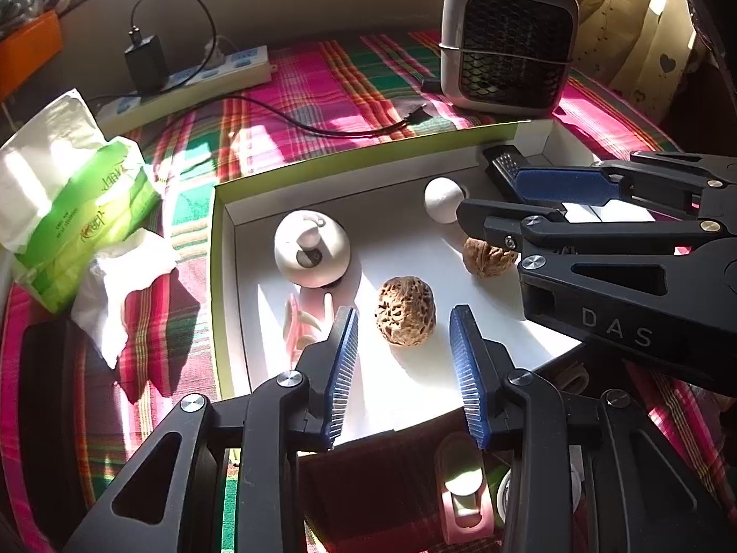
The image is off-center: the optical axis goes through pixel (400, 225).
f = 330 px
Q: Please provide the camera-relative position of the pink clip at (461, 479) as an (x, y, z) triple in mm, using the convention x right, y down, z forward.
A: (22, 91, 95)
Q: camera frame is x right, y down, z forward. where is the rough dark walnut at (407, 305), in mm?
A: (2, 30, 133)
